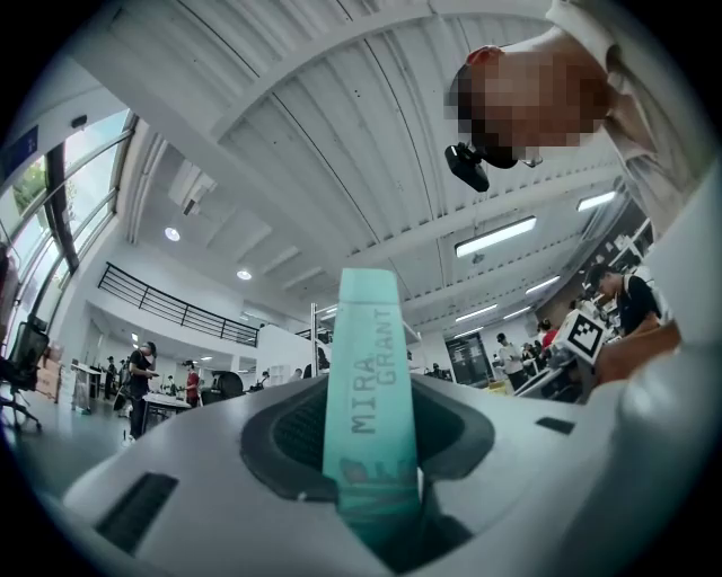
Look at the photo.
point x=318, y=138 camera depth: 1.070 m
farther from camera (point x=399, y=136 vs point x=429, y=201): point x=429, y=201
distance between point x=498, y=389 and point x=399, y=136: 3.684 m
